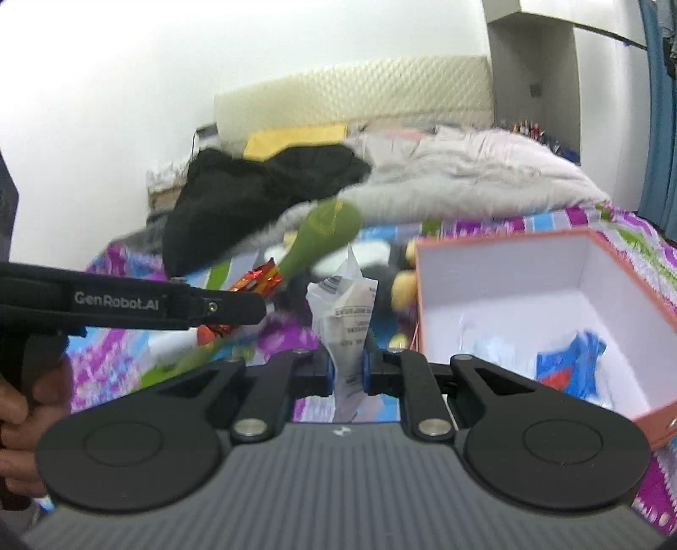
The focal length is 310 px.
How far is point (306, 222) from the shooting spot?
0.515m

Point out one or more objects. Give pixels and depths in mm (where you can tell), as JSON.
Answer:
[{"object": "red packet", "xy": [258, 277]}, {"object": "pink box", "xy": [508, 296], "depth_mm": 473}]

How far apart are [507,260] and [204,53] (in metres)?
2.259

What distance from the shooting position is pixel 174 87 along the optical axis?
178.3 centimetres

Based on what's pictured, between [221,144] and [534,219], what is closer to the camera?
[534,219]

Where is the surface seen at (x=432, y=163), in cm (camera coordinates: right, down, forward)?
(28.9, -31.9, 96.5)

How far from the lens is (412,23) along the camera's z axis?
1529mm

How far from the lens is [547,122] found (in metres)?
1.636

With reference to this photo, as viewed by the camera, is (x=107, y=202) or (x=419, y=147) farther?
(x=107, y=202)

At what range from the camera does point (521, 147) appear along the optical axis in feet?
3.516

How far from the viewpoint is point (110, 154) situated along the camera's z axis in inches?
54.12

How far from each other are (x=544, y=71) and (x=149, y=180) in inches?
106.47

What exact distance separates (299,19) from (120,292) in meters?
2.160

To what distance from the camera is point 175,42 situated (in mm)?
1614

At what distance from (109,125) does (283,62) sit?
1.165 meters

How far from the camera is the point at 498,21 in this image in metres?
1.304

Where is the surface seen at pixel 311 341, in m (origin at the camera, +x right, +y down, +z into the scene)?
(-0.050, 0.123, 0.473)

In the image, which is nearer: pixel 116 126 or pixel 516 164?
pixel 516 164
